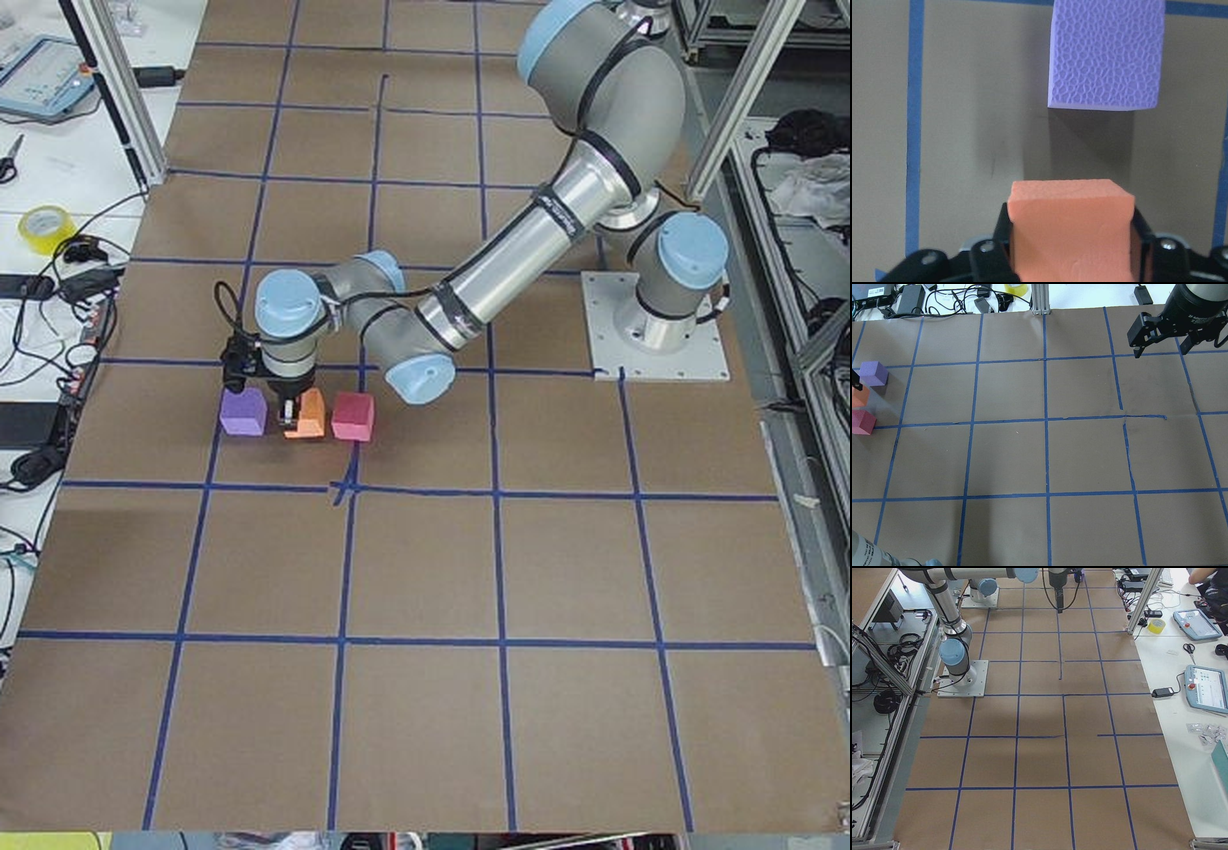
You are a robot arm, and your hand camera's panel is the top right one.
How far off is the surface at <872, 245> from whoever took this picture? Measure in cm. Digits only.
22.9

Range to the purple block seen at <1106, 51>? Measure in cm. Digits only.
16.0

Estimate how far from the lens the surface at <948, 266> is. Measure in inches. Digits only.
4.2

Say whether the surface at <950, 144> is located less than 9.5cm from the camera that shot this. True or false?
False.

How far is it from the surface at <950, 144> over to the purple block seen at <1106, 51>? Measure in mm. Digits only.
128

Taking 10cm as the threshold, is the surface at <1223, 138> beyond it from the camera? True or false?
True.

